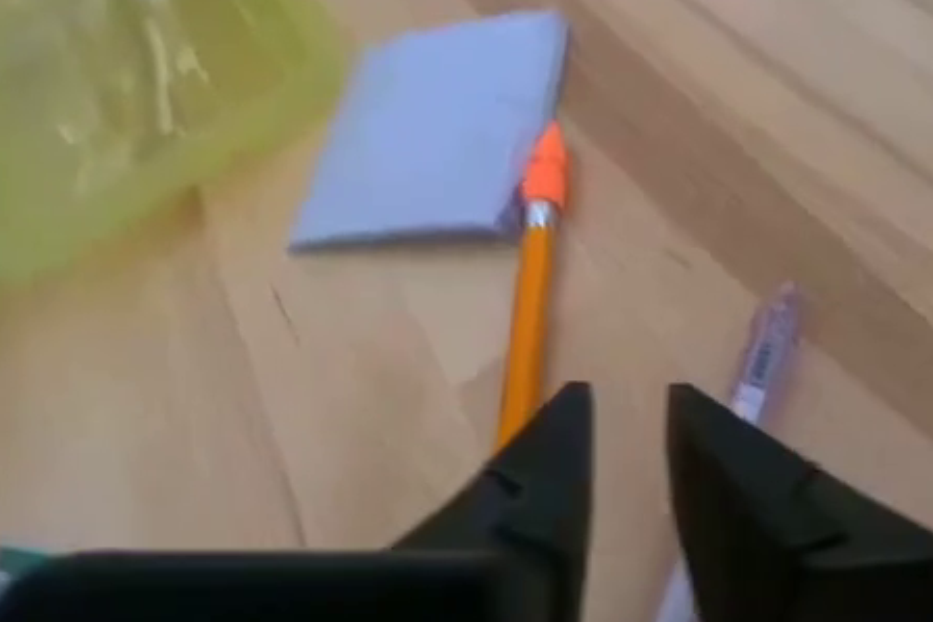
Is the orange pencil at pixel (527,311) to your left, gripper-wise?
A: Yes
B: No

A

